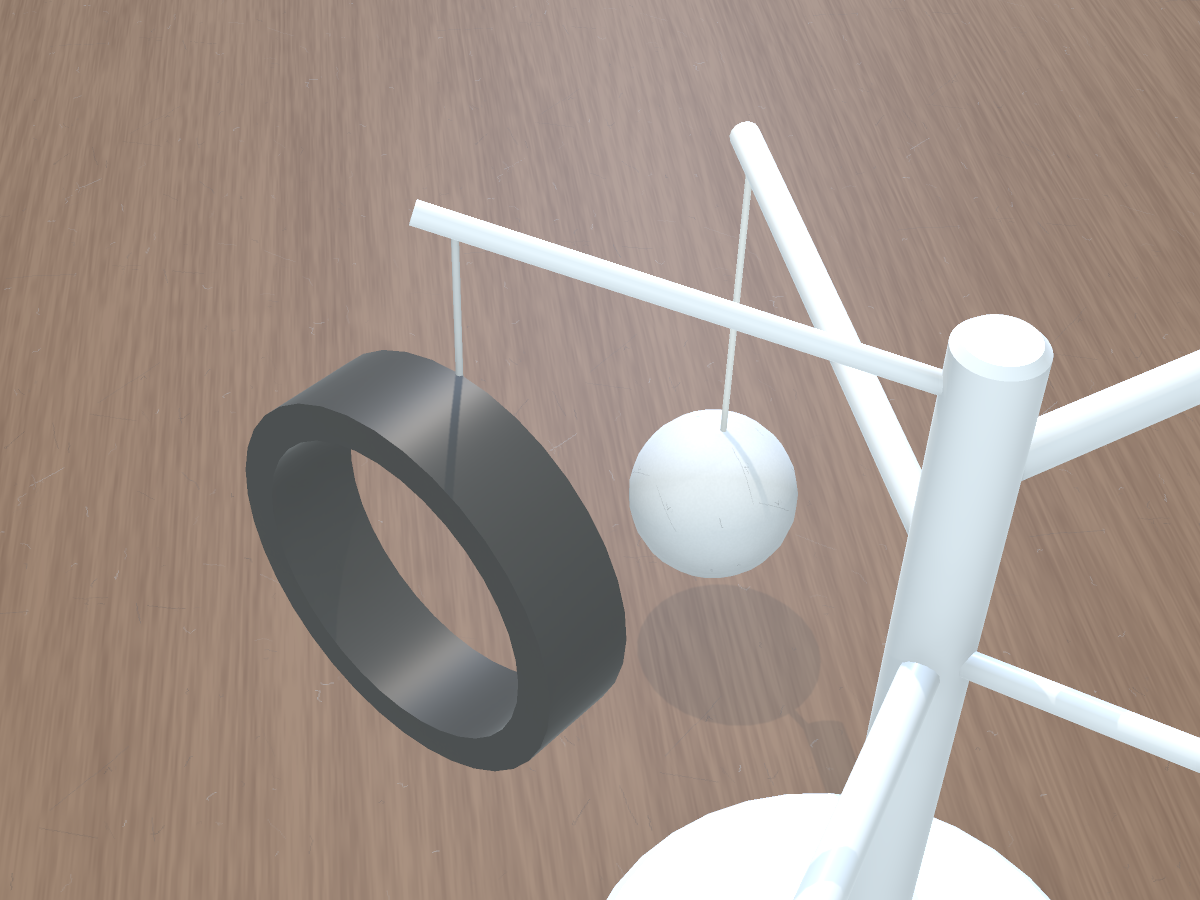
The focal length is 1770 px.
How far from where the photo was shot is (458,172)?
848 mm

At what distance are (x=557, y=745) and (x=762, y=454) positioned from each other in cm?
12.1

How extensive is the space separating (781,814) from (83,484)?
30.2 centimetres

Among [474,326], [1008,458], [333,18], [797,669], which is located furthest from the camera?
[333,18]

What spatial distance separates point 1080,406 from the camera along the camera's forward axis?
1.230 ft

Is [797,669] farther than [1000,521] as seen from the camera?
Yes

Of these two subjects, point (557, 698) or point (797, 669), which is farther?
point (797, 669)

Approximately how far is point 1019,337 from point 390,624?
0.542 feet

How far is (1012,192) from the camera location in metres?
0.849

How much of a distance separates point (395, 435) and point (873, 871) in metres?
0.184

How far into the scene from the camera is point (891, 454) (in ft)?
1.344

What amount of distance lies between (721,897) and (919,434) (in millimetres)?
248

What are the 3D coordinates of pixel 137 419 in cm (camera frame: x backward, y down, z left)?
(-71.2, -1.2, 18.6)

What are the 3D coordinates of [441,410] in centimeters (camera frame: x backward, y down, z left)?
(-35.7, -0.8, 3.2)

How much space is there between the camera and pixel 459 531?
0.349m

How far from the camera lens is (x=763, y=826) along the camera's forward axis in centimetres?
55.8

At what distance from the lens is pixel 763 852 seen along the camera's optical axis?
0.551 m

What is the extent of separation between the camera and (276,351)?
2.446ft

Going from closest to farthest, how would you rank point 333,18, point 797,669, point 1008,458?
point 1008,458
point 797,669
point 333,18

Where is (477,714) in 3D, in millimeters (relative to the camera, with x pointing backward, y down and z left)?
(-401, 60, 28)

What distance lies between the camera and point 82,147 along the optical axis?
85.5cm

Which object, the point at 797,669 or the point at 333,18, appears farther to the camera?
the point at 333,18

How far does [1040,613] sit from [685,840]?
0.576ft
